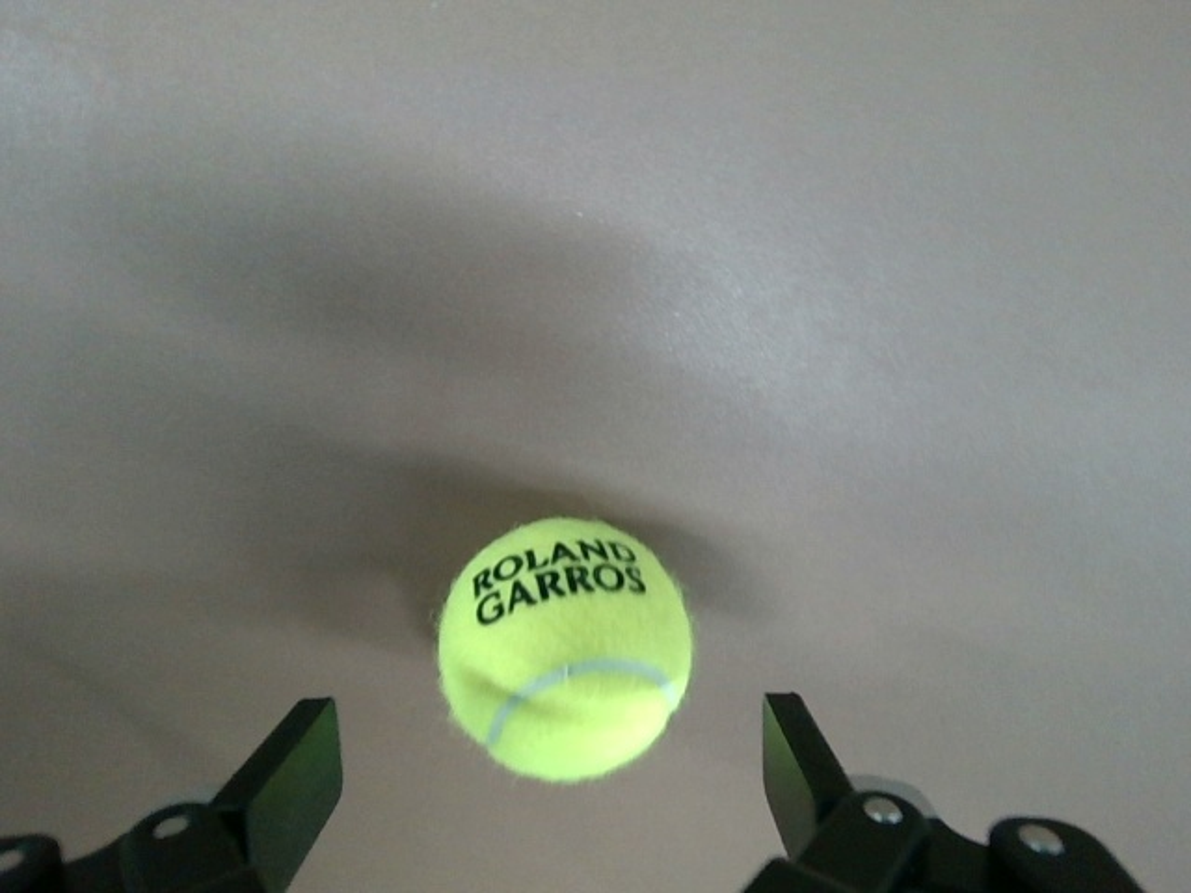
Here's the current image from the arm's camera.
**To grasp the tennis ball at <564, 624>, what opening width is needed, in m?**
0.065 metres

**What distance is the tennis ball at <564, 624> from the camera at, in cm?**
16.8 centimetres

